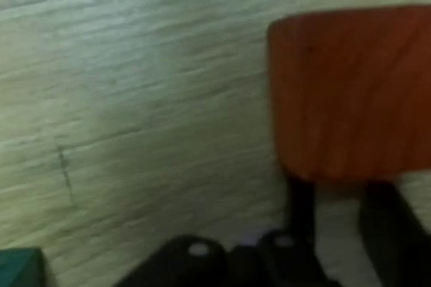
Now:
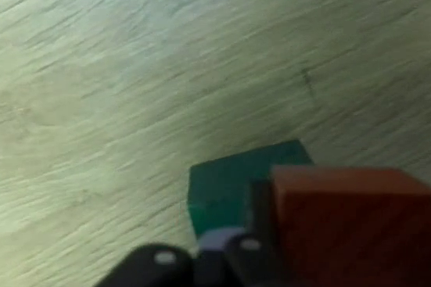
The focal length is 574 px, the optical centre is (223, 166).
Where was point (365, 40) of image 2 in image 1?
[155, 119]
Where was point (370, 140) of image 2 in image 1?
hidden
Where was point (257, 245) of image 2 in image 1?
on the gripper
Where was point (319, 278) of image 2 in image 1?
moved
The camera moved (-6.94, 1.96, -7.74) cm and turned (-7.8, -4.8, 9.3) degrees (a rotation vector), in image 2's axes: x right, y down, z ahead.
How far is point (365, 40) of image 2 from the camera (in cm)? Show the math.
Match in image 1: (155, 119)
Lens distortion: small
Corrected for the turn = (155, 119) rotated by (7.8, 4.8, -9.3) degrees = (189, 48)
Disparity in x = 189 - 365 = -176 px
Pixels from centre = 189 - 223 = -34 px
Depth = (focal length * move right - pixels from centre * move ahead) / disparity = (574 * (-6.94) - (-34) * (-7.74)) / (-176) = (-3983.56 - 263.16) / (-176) = -4246.72 / (-176) = 24.1 cm
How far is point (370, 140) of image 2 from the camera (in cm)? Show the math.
Match in image 1: hidden, so can't triangulate
Estimated depth ~ 25.5 cm
